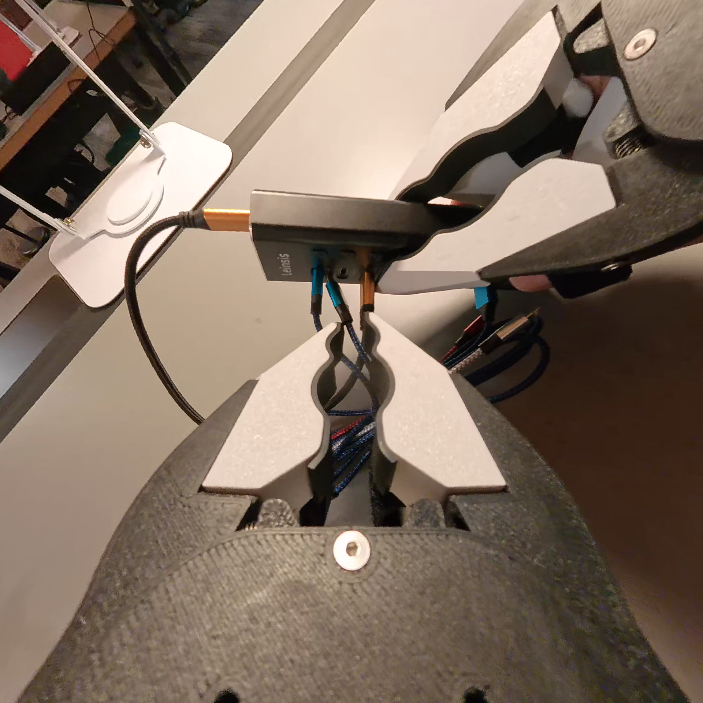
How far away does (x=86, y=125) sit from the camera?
1.115 metres

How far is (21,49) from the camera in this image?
3.361ft

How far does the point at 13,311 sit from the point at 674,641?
1.991ft

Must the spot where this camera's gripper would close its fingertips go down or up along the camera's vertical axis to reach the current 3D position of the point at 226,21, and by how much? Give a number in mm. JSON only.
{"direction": "up", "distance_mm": 2535}

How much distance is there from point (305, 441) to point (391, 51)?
0.405 m

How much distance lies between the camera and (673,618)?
0.130m

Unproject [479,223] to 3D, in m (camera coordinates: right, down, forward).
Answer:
(0.047, -0.047, 0.108)

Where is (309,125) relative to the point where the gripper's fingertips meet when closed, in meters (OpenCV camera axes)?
(-0.043, -0.217, 0.151)

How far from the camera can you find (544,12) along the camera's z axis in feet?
0.313

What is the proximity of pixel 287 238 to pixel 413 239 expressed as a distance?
56mm

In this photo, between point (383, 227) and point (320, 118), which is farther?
point (320, 118)

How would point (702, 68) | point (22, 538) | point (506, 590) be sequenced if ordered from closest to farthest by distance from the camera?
1. point (506, 590)
2. point (702, 68)
3. point (22, 538)

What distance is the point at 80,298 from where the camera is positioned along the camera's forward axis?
32.0 cm

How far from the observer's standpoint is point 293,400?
0.087 m

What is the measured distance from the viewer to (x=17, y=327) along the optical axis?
0.335 metres

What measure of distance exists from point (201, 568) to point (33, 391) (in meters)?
0.383

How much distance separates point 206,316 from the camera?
0.262 meters

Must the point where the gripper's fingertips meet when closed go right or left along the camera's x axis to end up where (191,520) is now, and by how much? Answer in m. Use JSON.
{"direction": "left", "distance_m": 0.032}

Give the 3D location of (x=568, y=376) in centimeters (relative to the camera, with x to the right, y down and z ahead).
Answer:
(12.5, 1.4, 17.0)

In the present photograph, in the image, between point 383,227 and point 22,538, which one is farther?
point 22,538

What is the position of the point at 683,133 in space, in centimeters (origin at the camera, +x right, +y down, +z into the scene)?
(7.8, -5.1, 6.9)

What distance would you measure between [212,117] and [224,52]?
0.127 meters

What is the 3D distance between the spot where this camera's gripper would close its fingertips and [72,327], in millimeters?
331

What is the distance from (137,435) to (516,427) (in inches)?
11.09

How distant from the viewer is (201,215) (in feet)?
0.424

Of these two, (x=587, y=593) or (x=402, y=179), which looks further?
(x=402, y=179)

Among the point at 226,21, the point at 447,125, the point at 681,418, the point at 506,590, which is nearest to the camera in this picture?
the point at 506,590
